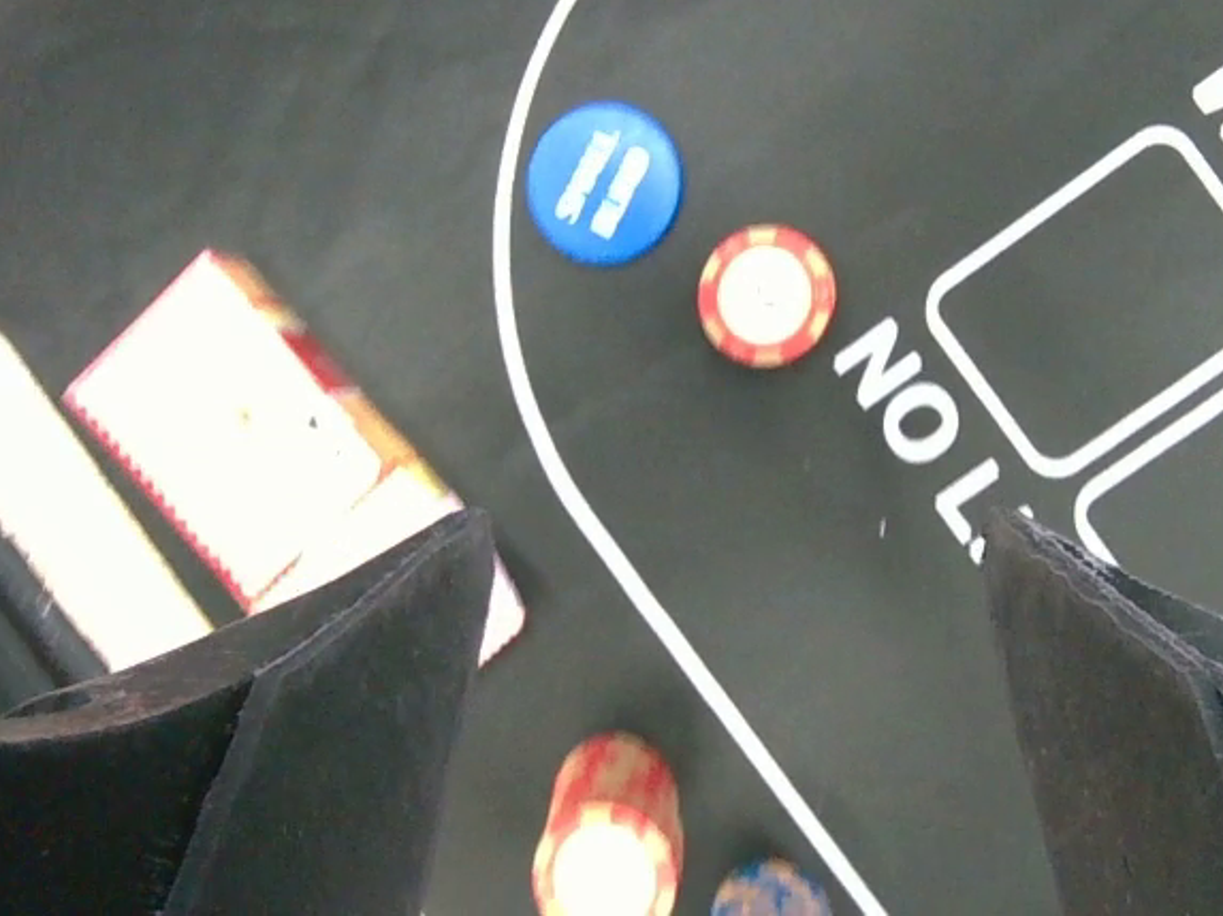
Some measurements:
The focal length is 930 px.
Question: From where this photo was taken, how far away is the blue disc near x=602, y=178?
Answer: roughly 29.0cm

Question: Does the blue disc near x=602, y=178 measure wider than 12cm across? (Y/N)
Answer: N

